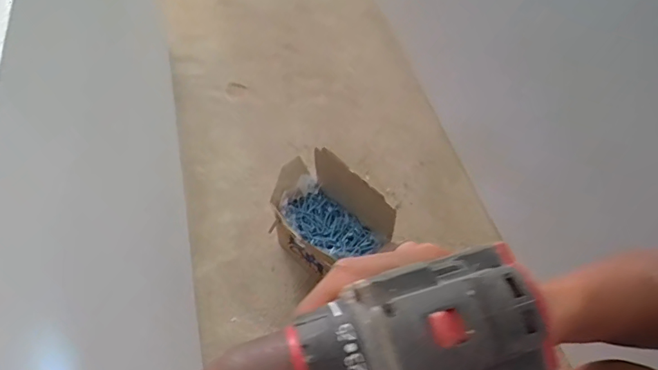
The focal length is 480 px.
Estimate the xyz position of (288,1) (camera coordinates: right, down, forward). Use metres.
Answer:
(-0.122, -0.554, 1.440)

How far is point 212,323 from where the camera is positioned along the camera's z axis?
75.2 centimetres

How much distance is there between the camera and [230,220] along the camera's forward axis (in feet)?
2.90

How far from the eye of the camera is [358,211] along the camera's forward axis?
73.3 cm

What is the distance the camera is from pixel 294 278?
0.77 meters

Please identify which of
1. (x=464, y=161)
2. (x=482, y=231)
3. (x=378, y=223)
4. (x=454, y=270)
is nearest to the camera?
(x=454, y=270)

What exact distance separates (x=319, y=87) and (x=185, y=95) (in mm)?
310

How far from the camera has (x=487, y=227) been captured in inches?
34.79

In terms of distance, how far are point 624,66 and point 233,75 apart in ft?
2.83

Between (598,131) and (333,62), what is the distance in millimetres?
686

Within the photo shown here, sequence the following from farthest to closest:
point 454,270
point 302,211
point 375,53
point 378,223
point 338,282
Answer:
point 375,53 > point 302,211 > point 378,223 > point 338,282 > point 454,270

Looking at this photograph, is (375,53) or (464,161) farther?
(375,53)

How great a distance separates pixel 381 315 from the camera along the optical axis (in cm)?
17.1

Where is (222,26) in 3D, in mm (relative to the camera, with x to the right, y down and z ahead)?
(-299, -445, 1333)

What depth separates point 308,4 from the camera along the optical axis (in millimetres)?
1320

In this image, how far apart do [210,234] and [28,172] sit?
31.7 cm

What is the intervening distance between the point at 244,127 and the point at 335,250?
412 millimetres

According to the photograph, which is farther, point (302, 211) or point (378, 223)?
point (302, 211)

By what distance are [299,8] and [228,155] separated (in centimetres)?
59.8

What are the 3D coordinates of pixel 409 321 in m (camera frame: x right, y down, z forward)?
(0.028, 0.048, 0.169)

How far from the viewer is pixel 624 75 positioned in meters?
0.47

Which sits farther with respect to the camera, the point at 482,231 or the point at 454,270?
the point at 482,231

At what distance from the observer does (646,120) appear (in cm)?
52.7
